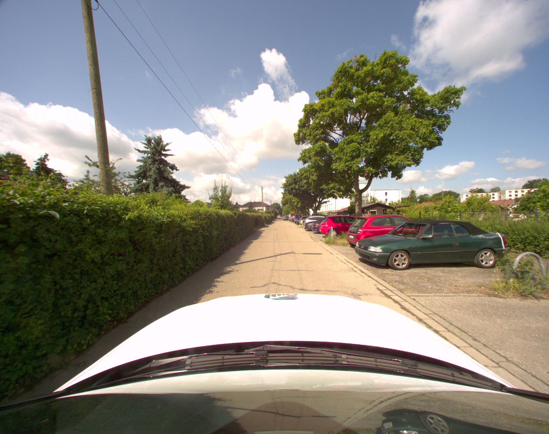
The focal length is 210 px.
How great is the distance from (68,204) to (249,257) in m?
5.63

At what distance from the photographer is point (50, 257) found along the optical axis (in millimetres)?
2311

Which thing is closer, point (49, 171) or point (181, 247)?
point (181, 247)

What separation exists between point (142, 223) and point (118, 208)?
0.59 m

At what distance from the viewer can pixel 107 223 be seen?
10.0 ft

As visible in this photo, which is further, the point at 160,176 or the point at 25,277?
the point at 160,176

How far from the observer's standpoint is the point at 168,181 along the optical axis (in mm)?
29404

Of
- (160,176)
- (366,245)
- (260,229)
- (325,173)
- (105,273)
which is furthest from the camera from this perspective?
(160,176)

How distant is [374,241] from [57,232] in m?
6.68

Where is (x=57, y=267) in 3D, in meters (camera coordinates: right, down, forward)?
(-2.54, 0.59, 2.37)

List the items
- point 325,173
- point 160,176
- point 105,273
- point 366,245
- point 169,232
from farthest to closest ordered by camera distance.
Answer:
point 160,176 → point 325,173 → point 366,245 → point 169,232 → point 105,273

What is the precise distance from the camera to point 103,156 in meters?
4.28

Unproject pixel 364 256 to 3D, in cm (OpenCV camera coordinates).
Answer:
(267, 125, 634)

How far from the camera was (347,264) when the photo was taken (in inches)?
251

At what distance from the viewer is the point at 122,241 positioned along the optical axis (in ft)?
10.9

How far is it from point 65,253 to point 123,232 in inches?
28.6

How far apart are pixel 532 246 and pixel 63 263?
12500mm

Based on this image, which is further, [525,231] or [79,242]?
[525,231]

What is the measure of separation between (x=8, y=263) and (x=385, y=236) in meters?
7.46

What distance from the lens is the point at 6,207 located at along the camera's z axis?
1.92 metres

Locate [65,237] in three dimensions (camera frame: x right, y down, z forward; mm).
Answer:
(-2443, 242, 2361)

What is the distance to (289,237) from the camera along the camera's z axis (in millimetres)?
14024

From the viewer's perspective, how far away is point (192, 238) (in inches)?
225
